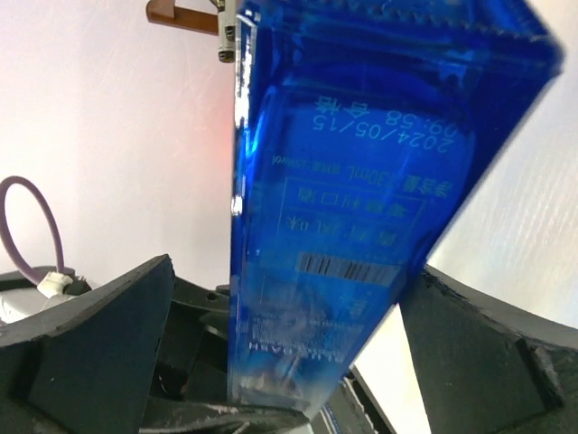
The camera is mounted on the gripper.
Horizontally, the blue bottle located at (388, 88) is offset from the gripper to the right.
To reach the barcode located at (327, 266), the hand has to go right.
